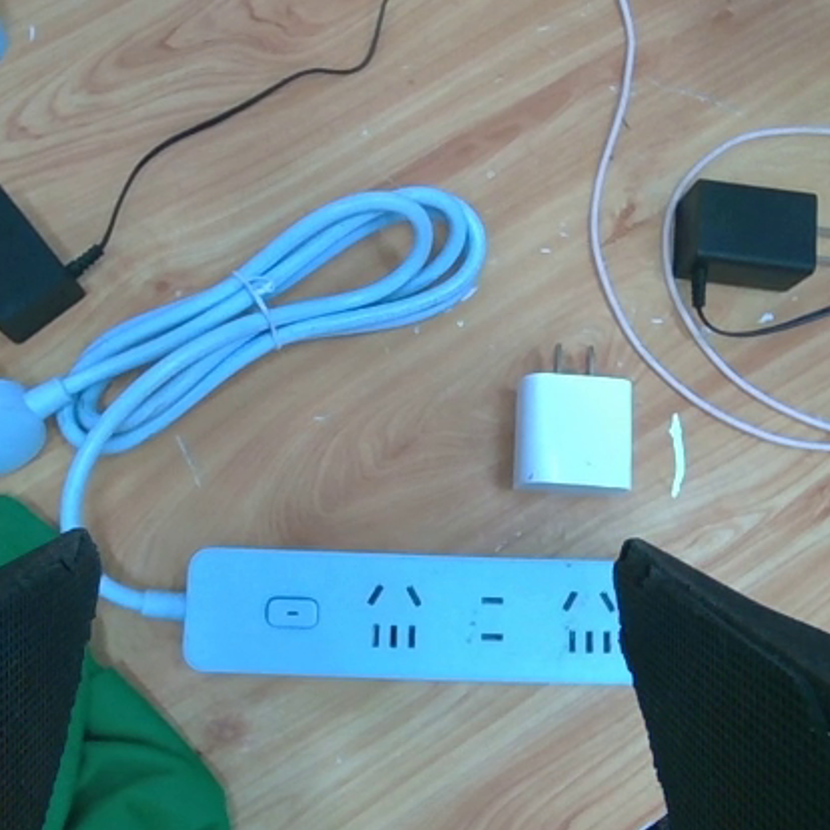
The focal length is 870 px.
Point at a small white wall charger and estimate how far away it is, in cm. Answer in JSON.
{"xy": [574, 403], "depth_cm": 32.3}
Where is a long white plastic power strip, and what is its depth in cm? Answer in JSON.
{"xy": [295, 612], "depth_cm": 30.4}
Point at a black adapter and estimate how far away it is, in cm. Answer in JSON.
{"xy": [19, 281], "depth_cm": 32.5}
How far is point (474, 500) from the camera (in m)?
0.342
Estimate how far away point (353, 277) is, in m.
0.355
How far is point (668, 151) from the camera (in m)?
0.371
